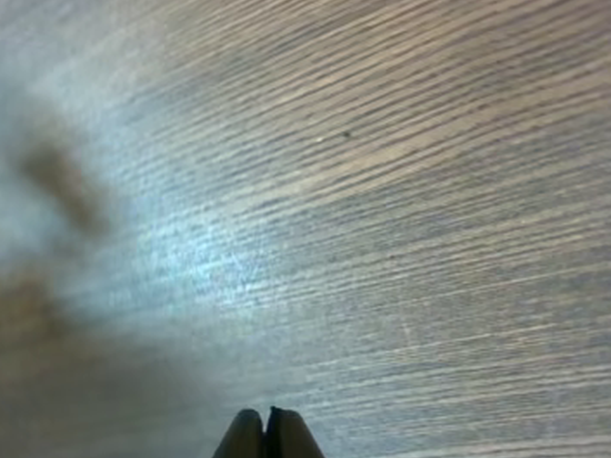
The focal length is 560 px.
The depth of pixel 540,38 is 6.3 inches.
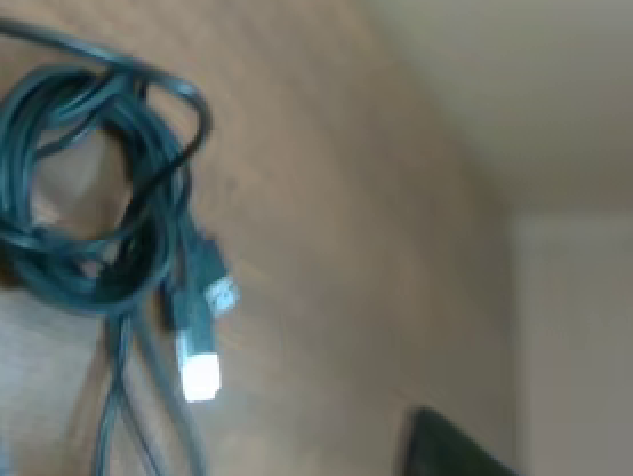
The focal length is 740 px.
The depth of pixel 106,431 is 9.7 inches.
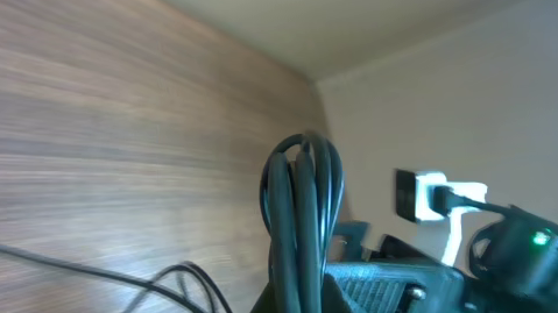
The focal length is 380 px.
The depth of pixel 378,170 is 35.0 inches.
